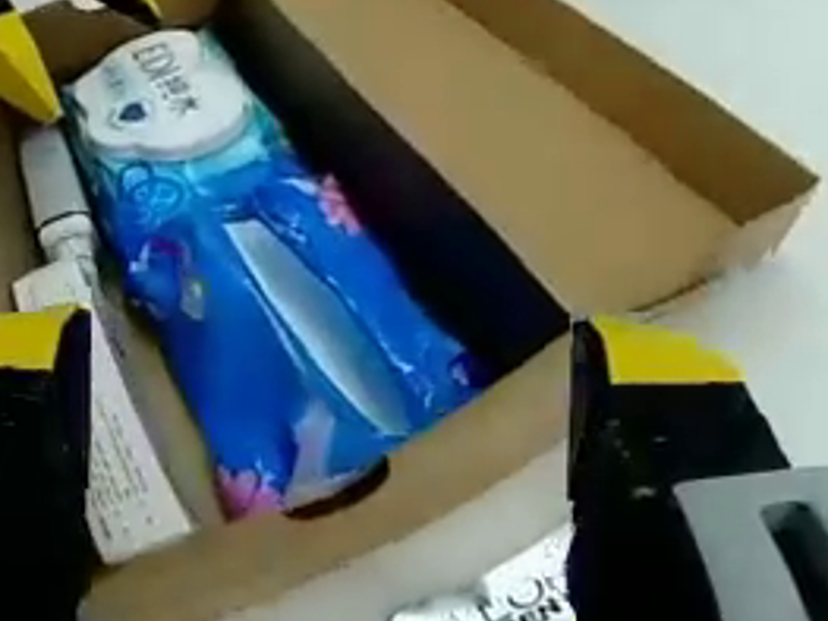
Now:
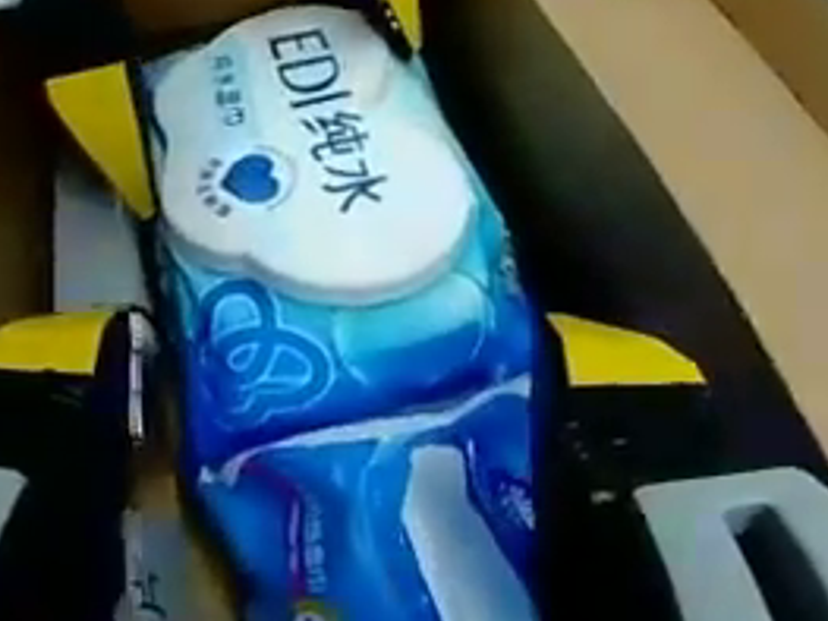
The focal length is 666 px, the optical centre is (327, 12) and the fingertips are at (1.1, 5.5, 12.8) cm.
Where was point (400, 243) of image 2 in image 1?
[211, 122]
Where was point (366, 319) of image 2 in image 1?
[200, 163]
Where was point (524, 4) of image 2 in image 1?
[276, 14]
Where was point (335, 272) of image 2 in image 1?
[180, 141]
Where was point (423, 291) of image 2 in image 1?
[228, 145]
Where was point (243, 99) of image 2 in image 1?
[124, 82]
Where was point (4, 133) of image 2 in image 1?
out of view
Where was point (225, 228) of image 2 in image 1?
[122, 136]
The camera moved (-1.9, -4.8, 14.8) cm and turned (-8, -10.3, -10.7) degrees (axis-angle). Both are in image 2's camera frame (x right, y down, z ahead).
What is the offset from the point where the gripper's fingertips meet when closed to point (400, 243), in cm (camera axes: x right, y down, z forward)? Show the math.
Match in image 1: (211, 122)
Lens distortion: small
With the camera's turn undone = (211, 122) rotated by (8, 10.3, 10.7) degrees = (323, 16)
Shift in y = 16 - 243 = -227 px
Pixels from centre = 16 - 12 = 4 px
Depth = (focal length · move down - pixels from centre · move ahead) / shift = (666 · (-4.8) - 4 · 14.8) / (-227) = (-3196.8 - 59.2) / (-227) = -3256 / (-227) = 14.3 cm
Right of the camera ≈ 1.7 cm
Down from the camera ≈ 5.2 cm
Offset = (right, down, depth) - fingertips = (1.7, 5.2, 14.3) - (1.1, 5.5, 12.8) = (0.6, -0.3, 1.5) cm
Between the fingers? no
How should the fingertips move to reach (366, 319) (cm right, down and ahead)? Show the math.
Match in image 1: (200, 163)
Lens distortion: large, but it mostly cancels out here
With the camera's turn undone = (200, 163) rotated by (8, 10.3, 10.7) degrees = (306, 52)
Shift in y = 52 - 319 = -267 px
Pixels from centre = 52 - 12 = 40 px
Depth = (focal length · move down - pixels from centre · move ahead) / shift = (666 · (-4.8) - 40 · 14.8) / (-267) = (-3196.8 - 592) / (-267) = -3788.8 / (-267) = 14.2 cm
Right of the camera ≈ 0.9 cm
Down from the camera ≈ 7.1 cm
Offset = (right, down, depth) - fingertips = (0.9, 7.1, 14.2) - (1.1, 5.5, 12.8) = (-0.2, 1.6, 1.4) cm
Between the fingers? maybe
